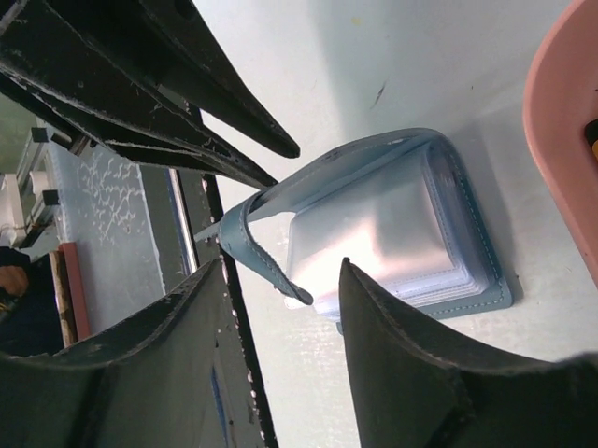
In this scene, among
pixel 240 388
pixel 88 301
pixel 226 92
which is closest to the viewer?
pixel 226 92

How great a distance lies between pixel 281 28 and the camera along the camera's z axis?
256 mm

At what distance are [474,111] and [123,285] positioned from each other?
47.0cm

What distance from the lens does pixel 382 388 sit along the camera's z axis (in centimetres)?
8.5

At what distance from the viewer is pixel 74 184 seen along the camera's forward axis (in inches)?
24.86

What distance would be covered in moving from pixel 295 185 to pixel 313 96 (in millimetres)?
103

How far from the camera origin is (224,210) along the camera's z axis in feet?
1.07

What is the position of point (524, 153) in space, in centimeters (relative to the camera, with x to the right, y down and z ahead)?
(9.0, -2.8, 16.4)

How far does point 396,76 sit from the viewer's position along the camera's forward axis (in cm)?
20.2

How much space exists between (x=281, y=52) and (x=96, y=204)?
1.361ft

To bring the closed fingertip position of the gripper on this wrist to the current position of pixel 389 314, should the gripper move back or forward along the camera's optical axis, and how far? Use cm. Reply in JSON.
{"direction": "back", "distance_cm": 5.4}

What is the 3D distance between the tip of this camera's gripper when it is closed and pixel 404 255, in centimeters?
6.9

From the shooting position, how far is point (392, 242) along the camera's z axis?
19.2 cm

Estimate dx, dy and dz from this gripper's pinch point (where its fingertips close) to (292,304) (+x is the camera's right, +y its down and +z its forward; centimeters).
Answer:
(0.3, 3.9, 12.9)

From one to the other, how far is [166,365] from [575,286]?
15.4 centimetres

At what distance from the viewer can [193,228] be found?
365 millimetres

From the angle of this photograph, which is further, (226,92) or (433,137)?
(433,137)

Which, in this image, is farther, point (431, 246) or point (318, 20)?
point (318, 20)

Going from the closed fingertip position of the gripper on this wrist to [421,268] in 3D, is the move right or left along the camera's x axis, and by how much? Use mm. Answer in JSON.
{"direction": "right", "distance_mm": 63}

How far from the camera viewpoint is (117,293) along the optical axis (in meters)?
0.53

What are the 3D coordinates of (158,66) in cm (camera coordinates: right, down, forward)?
(-5.9, -6.6, 16.5)

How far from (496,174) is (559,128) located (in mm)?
41

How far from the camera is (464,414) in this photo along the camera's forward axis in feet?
0.17

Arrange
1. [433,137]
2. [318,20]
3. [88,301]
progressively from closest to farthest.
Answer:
1. [433,137]
2. [318,20]
3. [88,301]

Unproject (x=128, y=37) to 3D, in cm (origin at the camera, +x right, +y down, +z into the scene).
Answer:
(-6.6, -7.2, 15.3)

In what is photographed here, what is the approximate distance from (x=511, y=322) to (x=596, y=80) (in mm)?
99

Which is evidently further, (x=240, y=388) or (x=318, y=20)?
(x=240, y=388)
